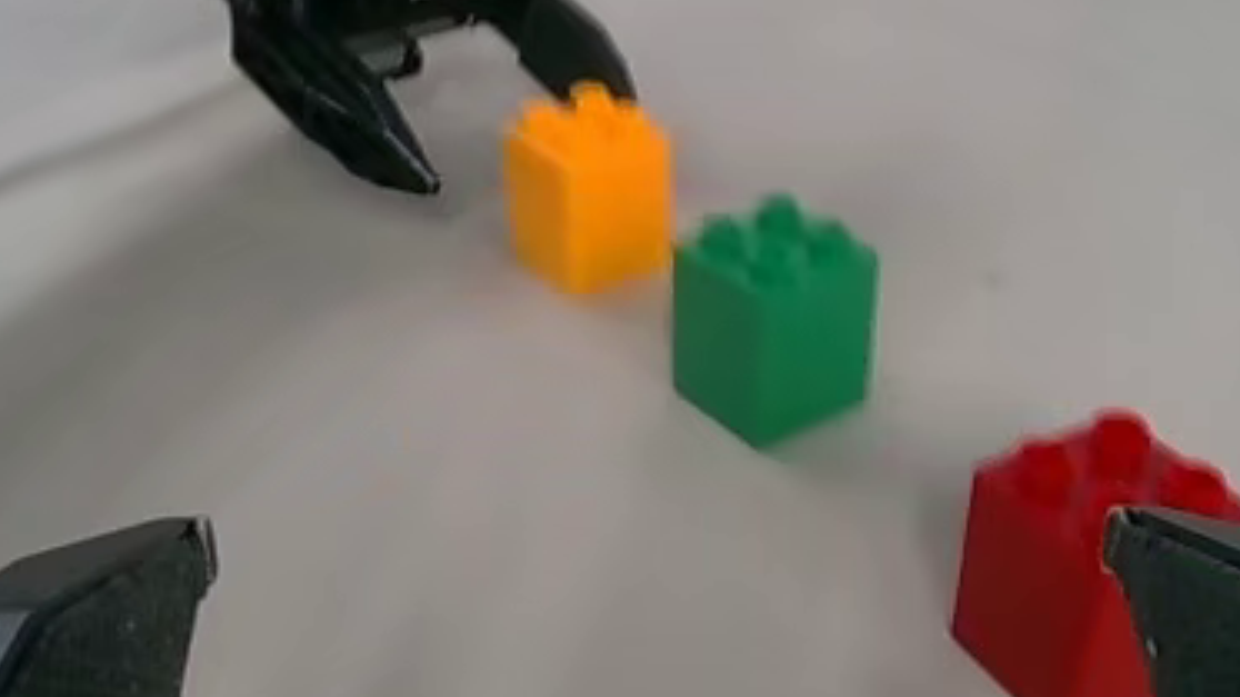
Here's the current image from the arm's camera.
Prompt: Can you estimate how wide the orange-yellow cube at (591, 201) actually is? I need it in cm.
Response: ~4.2 centimetres.

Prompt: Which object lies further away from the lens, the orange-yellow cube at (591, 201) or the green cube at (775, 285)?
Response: The orange-yellow cube.

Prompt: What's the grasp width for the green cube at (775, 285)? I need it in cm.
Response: ~4.1 centimetres.

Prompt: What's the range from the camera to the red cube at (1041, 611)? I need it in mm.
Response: ~203 millimetres.

